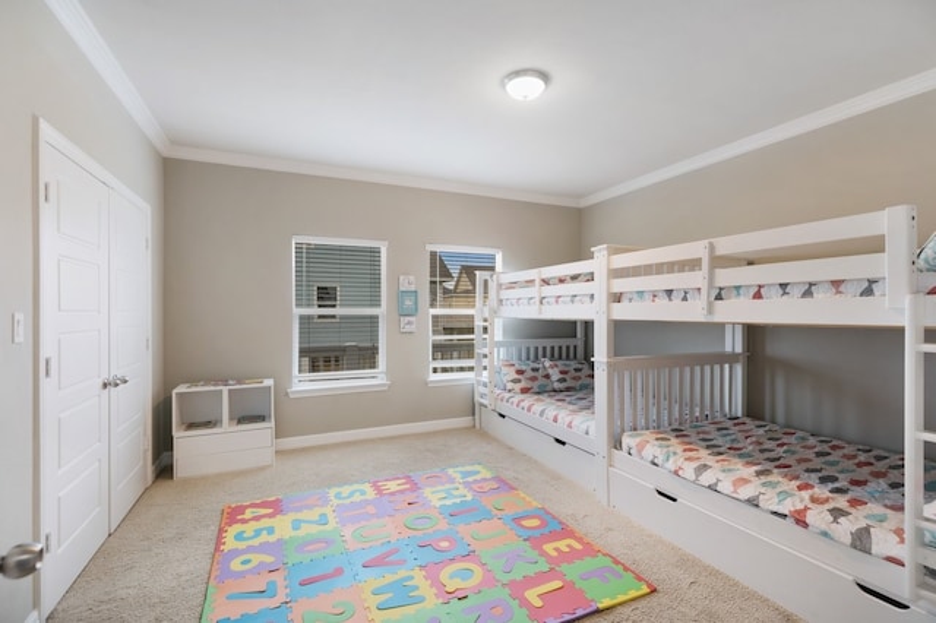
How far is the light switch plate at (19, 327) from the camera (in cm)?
167.6
